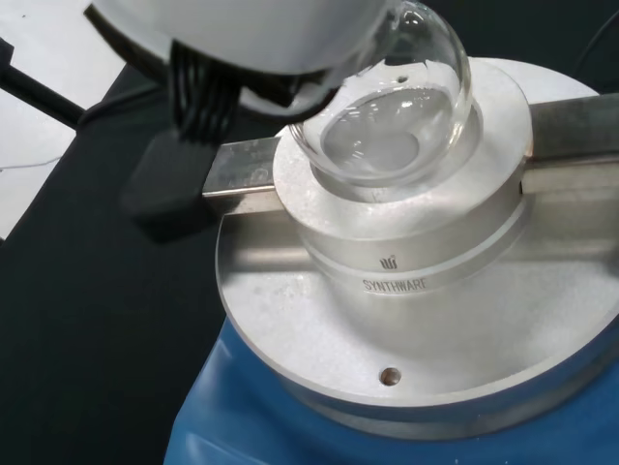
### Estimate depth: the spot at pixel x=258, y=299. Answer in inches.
7.4 in

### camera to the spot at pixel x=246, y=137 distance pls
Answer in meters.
0.397 m

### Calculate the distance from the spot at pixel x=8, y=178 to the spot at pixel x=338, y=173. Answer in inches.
75.9 in

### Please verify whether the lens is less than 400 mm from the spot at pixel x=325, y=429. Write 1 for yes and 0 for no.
1

